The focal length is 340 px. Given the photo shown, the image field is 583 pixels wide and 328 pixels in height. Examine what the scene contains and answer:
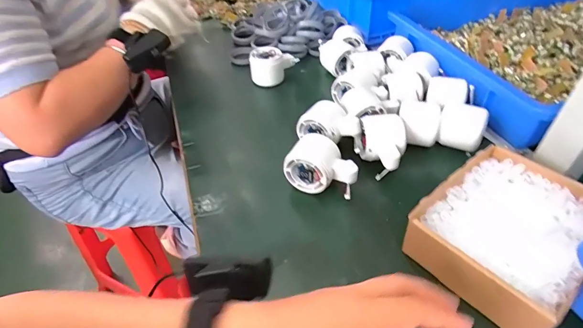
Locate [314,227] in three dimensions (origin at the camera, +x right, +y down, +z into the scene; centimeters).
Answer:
(3.1, 8.4, 45.4)

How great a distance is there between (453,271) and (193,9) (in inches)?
23.32

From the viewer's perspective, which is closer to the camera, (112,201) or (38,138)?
(38,138)

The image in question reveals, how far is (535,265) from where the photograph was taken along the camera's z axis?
30.4 centimetres

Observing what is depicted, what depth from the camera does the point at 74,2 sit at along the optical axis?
1.786ft

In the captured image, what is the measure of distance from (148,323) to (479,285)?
0.847ft

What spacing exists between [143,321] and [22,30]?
16.33 inches

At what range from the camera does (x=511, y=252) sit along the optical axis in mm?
316

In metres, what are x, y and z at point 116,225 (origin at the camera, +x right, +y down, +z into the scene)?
(-0.363, 0.128, 0.715)

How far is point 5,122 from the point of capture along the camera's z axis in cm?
44.1

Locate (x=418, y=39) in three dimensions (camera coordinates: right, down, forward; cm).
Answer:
(22.3, -21.8, 60.5)

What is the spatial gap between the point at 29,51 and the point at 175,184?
1.007 feet

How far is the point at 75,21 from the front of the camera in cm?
53.3

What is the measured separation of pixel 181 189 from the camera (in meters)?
0.669

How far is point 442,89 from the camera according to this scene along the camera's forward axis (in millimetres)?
498

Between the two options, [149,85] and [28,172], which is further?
[149,85]

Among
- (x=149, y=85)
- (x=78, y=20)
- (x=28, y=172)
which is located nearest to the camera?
(x=78, y=20)

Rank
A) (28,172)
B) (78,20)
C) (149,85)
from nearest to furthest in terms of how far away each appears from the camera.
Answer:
(78,20), (28,172), (149,85)

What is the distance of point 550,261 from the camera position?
1.006 feet

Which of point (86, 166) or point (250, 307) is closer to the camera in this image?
point (250, 307)

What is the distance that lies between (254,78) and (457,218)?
0.416 m

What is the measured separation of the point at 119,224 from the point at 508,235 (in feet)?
2.246

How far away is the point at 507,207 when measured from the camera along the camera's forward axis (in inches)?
14.20
